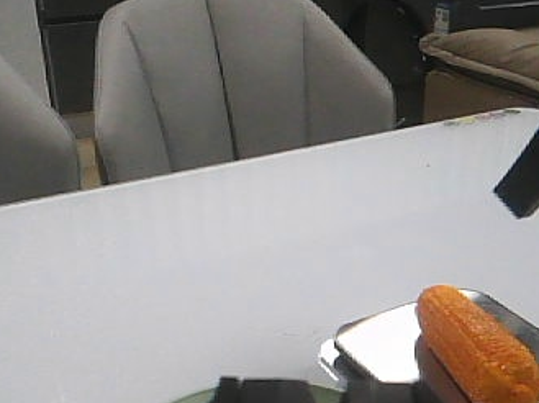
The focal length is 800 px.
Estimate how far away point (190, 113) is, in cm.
126.1
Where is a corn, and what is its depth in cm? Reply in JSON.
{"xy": [487, 362], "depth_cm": 47.3}
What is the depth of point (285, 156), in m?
1.016
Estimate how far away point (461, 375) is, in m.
0.495
